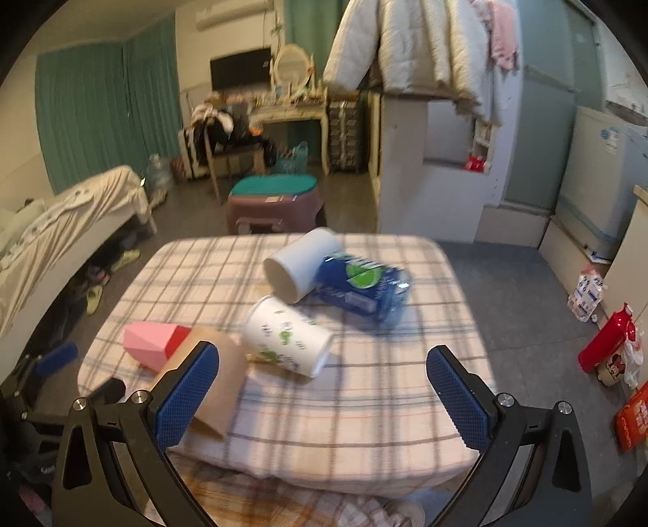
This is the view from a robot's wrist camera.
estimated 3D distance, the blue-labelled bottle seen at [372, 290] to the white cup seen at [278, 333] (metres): 0.11
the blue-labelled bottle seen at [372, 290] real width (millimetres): 66
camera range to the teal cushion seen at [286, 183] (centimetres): 85
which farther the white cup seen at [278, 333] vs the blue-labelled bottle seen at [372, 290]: blue-labelled bottle
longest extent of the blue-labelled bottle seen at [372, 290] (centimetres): 11
